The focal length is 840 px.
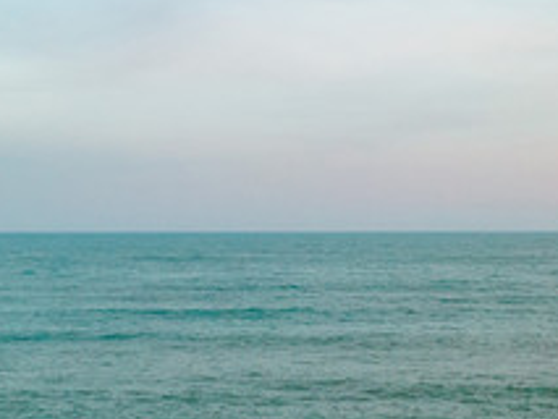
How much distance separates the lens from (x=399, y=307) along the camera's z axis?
2141 inches

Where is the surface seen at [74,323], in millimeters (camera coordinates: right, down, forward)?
(-11529, 6493, 46684)

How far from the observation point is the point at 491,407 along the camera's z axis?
92.2 ft

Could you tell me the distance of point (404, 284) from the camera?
7318cm

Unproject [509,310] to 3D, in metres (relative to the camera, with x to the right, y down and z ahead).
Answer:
(14.51, 6.46, 52.86)

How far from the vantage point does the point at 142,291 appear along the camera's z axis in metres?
65.7

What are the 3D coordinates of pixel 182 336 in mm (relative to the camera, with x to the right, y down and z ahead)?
(-4950, 6534, 42249)

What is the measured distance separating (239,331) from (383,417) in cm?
1793

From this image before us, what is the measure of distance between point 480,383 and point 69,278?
54.5m

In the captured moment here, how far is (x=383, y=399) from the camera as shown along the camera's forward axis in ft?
94.8

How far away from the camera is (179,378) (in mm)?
32189

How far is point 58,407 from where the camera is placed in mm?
27775

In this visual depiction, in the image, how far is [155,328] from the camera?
44.8 meters

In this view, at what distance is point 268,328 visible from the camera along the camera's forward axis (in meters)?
44.7
